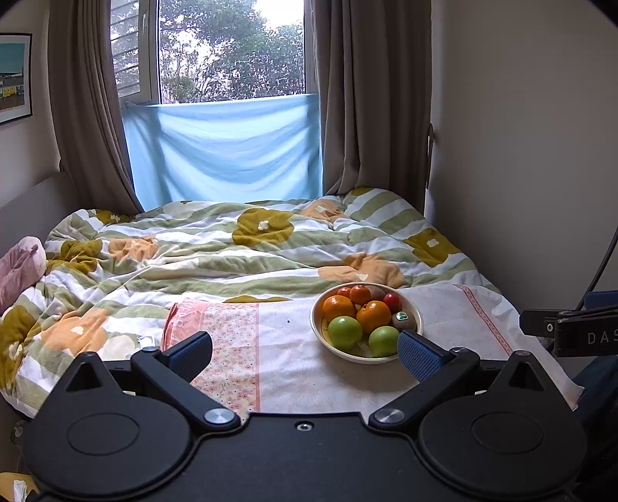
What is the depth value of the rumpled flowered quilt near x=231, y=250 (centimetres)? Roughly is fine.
108 centimetres or so.
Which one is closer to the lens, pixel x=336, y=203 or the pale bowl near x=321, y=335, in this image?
the pale bowl near x=321, y=335
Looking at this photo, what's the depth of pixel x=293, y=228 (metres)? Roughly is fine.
The depth is 1.12 metres.
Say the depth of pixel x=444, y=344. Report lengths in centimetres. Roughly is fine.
Its depth is about 47 centimetres.
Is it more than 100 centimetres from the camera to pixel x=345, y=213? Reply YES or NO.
YES
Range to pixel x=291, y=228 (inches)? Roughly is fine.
Roughly 44 inches from the viewpoint.
